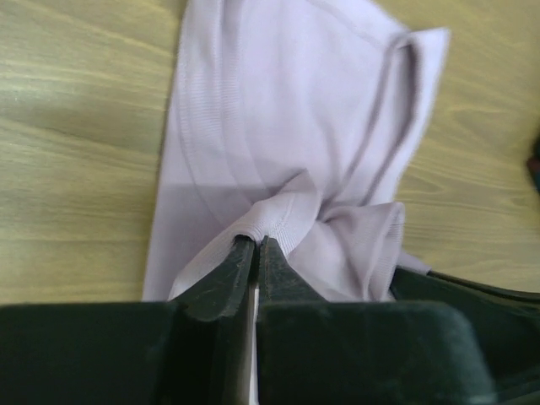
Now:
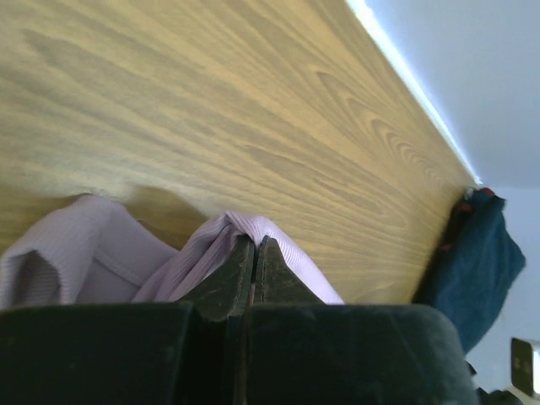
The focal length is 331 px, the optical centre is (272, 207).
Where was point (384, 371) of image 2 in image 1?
on the gripper
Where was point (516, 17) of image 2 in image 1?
out of view
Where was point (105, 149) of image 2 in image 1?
out of view
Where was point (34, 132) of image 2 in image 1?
out of view
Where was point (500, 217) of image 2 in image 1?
out of view
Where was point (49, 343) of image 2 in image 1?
on the gripper
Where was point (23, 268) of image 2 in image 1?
moved
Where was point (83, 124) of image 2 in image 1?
out of view
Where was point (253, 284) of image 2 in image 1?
on the gripper
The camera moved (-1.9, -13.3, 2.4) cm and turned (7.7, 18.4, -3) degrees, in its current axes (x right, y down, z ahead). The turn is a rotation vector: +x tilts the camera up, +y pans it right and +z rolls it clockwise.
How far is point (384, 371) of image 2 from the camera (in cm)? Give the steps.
Same point in image 1: it moves with the camera, so can't triangulate
Depth ≈ 2.9 cm
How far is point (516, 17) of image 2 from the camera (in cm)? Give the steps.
Same point in image 1: out of view, so can't triangulate
Depth ≈ 24.9 cm
